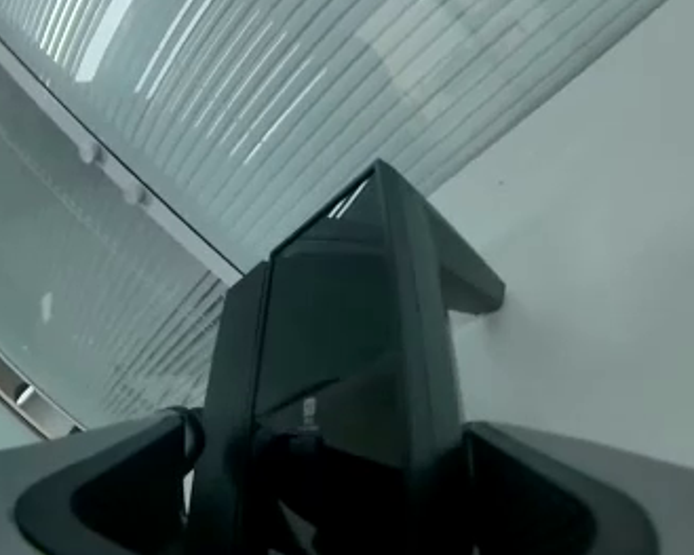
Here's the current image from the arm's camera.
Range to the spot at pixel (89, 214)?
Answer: around 43.6 cm
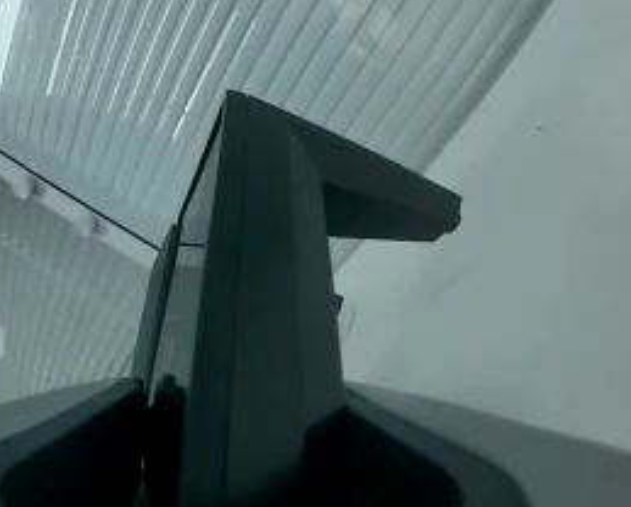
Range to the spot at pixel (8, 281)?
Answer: around 47.1 cm
